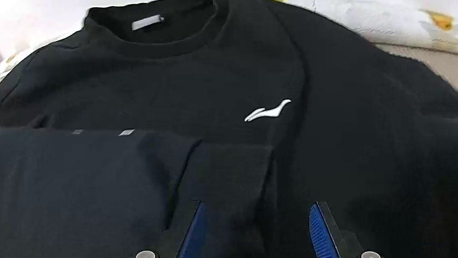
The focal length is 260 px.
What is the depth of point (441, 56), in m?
0.246
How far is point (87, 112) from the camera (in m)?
0.224
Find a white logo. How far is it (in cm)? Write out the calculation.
Position in the image: (269, 113)
Endpoints: (244, 120), (283, 107)
Size in the image = sqrt((283 - 244)^2 + (120 - 107)^2) = 41 px
Actual size ≈ 3.3 cm
Distance from the camera = focal length * actual size / size in the image = 260 * 3.3 / 41 = 20.9 cm
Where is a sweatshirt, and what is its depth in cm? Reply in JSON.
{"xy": [210, 89], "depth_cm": 22.7}
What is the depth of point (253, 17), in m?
0.255
